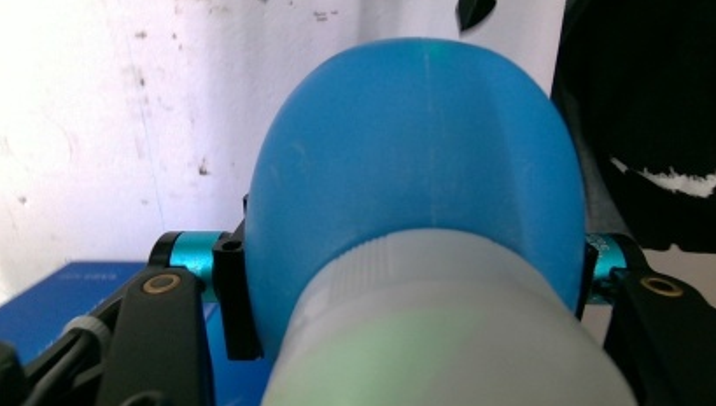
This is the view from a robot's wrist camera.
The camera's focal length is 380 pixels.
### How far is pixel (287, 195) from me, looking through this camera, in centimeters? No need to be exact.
9

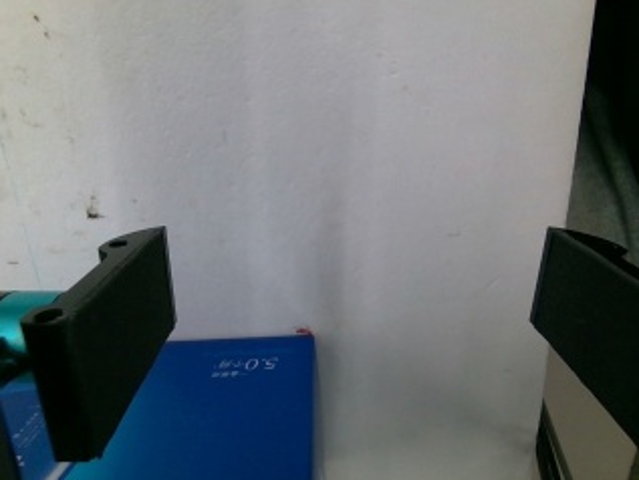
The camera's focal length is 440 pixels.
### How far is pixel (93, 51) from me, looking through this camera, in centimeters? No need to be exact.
21

